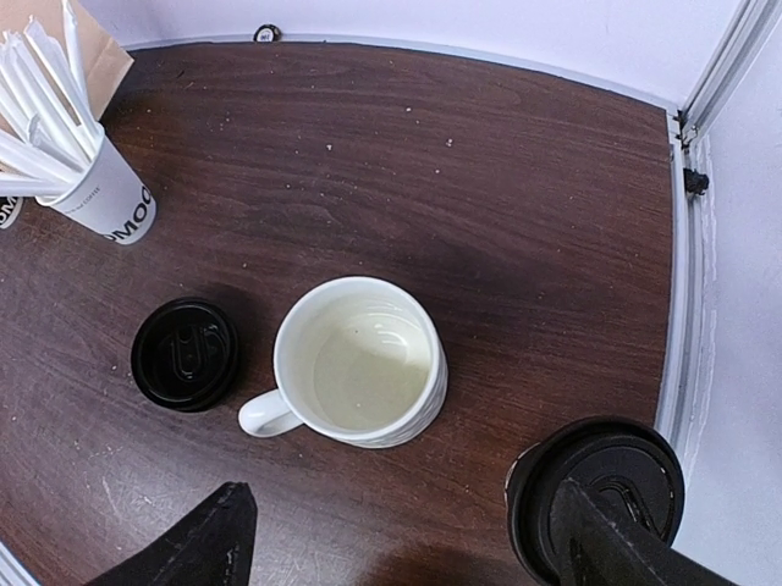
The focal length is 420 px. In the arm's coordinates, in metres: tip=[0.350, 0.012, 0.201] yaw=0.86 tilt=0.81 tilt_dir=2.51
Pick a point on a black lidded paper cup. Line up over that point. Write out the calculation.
Black lidded paper cup: at (602, 470)
Where the gripper would land: (426, 473)
Error right in the image ≈ 0.080 m
Error up in the image ≈ 0.000 m
Image right, in the arm's axes = (cos(yaw), sin(yaw)) = (cos(0.86), sin(0.86)) = (0.652, 0.758)
Image up, in the arm's axes = (-sin(yaw), cos(yaw)) = (-0.758, 0.652)
Move = error right * image right + error up * image up = 0.080 * (0.652, 0.758) + 0.000 * (-0.758, 0.652) = (0.052, 0.061) m
Goal = tip + move = (0.350, 0.012) + (0.052, 0.061) = (0.402, 0.073) m
Length of the move = sqrt(0.052^2 + 0.061^2) = 0.080 m
Already lined up (within 0.02 m)? 0.080 >= 0.02, so no
